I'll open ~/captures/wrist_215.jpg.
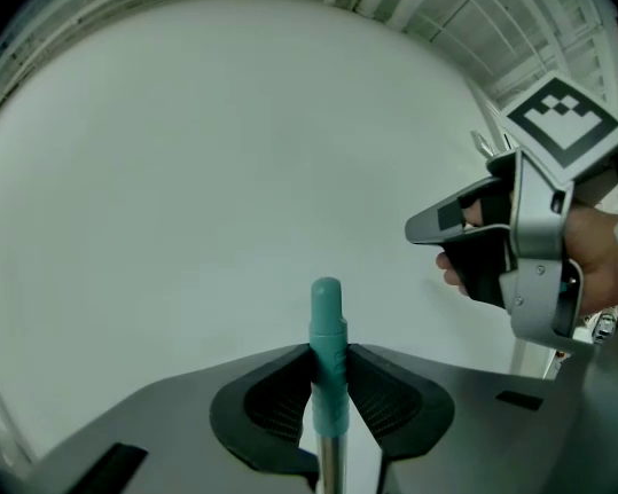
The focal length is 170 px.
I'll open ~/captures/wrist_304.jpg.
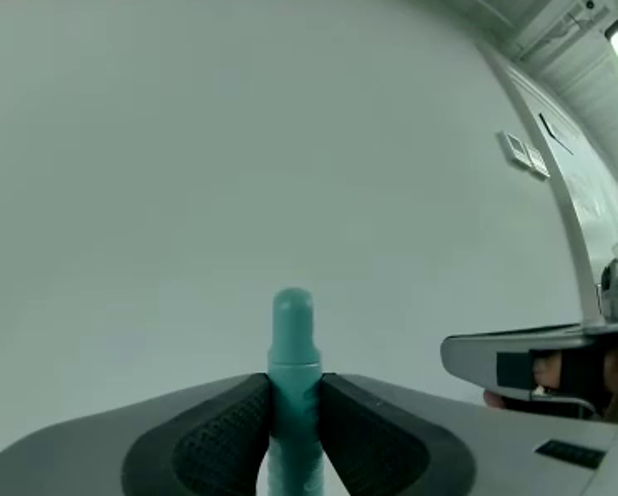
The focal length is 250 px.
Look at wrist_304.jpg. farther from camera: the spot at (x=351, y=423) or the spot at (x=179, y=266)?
the spot at (x=179, y=266)
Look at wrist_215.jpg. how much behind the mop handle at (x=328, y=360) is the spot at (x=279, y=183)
135 mm
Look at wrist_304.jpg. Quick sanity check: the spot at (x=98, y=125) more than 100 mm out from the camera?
yes
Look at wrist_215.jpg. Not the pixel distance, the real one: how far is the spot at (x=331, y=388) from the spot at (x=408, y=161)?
355 mm
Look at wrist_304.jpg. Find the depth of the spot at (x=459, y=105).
496 mm
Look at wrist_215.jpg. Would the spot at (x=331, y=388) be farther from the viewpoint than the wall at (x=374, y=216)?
no
